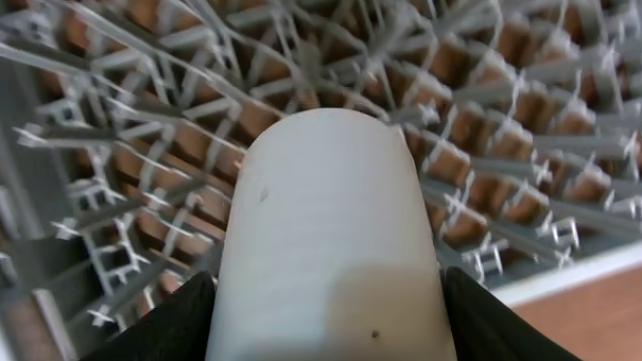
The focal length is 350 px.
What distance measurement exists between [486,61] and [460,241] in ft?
0.483

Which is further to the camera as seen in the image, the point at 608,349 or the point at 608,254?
the point at 608,349

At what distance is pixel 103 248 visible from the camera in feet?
0.886

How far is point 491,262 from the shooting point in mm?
286

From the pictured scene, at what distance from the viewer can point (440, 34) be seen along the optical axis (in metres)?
0.258

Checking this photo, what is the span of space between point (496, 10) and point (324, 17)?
0.131 meters

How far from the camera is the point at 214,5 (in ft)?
0.838

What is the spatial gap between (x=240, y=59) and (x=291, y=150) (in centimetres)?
19.0

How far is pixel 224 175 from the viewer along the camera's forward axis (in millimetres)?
280

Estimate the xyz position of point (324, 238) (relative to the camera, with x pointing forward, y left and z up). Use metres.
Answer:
(0.079, -0.001, -0.013)

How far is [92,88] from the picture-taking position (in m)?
0.255

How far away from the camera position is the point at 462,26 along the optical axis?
0.258 metres

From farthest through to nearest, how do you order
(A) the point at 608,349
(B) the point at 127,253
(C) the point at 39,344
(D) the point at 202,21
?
1. (A) the point at 608,349
2. (B) the point at 127,253
3. (D) the point at 202,21
4. (C) the point at 39,344

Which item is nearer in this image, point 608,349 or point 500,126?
point 500,126

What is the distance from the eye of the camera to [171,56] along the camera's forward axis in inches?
9.95

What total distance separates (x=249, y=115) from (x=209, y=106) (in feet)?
0.100

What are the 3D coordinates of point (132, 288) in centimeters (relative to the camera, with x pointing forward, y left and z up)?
(22.7, 12.4, -7.1)

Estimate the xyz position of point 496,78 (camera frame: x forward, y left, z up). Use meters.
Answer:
(0.270, -0.139, 0.081)

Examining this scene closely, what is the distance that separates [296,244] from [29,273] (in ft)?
0.744

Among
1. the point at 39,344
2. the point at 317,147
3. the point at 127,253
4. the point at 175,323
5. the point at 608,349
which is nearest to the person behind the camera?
the point at 175,323

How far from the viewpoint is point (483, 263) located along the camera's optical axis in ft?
0.936

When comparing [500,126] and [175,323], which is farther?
[500,126]

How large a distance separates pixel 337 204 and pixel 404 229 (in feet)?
0.060
